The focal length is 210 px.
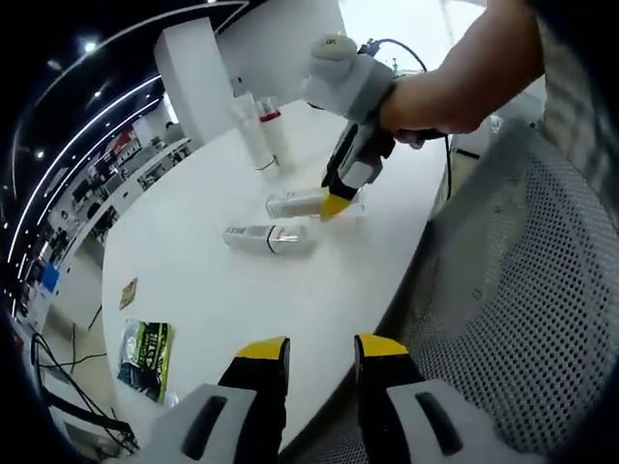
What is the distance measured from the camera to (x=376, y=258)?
0.728ft

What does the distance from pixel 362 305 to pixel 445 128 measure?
182mm

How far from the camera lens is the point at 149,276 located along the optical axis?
0.288m

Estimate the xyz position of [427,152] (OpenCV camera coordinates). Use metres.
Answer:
(0.235, -0.200, 0.365)

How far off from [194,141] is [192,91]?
777 millimetres

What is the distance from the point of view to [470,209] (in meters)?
0.165

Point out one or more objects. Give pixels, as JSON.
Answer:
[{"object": "green packet", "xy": [145, 353]}, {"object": "small card", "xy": [128, 292]}, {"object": "white block", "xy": [198, 77]}]

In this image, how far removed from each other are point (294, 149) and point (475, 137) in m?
2.290

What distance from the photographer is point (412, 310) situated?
0.571 ft

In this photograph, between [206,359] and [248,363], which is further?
[206,359]

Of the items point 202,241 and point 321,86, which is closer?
point 321,86

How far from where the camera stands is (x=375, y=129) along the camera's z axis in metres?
0.145

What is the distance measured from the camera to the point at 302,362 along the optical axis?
16.3 cm

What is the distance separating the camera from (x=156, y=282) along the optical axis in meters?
0.273

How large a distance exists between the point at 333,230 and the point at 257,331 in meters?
0.154

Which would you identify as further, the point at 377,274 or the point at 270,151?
the point at 270,151

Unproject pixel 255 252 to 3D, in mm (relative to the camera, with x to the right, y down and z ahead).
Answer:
(-86, 11, 267)

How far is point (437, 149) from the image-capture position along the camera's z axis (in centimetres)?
37.0
